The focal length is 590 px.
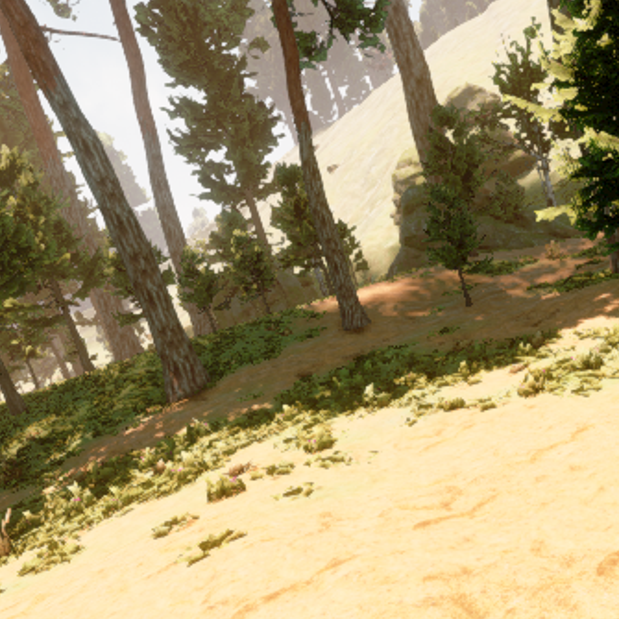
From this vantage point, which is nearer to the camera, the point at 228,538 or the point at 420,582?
the point at 420,582

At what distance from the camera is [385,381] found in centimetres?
1384

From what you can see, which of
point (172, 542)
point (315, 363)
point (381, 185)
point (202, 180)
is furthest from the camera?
point (381, 185)

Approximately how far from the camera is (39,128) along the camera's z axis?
41112 millimetres

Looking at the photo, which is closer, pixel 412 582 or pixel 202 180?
pixel 412 582

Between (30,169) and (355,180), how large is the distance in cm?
3761

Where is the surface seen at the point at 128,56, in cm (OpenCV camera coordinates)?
(-1005, -1428, 3749)

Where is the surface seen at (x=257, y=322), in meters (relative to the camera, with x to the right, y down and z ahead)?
(-1.74, 0.57, 21.84)

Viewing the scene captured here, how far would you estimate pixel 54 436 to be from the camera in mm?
17964

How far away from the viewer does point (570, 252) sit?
2194 cm

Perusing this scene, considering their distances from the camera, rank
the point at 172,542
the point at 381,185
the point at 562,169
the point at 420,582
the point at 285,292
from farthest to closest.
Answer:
the point at 381,185, the point at 285,292, the point at 172,542, the point at 562,169, the point at 420,582

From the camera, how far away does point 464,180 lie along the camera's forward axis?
2384 cm

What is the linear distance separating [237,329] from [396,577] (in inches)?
694

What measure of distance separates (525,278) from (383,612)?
16888 millimetres

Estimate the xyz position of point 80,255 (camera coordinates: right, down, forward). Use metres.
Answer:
(-11.32, -2.49, 32.20)

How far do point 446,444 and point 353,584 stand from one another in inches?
179

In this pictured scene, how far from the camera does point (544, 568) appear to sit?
14.5 ft

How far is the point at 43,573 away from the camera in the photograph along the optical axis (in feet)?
28.6

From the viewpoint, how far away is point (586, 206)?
17.3 ft

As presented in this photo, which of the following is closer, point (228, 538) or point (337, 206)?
point (228, 538)

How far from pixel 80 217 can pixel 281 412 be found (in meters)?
31.5

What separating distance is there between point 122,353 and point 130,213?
2390 centimetres

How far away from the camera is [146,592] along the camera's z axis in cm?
607
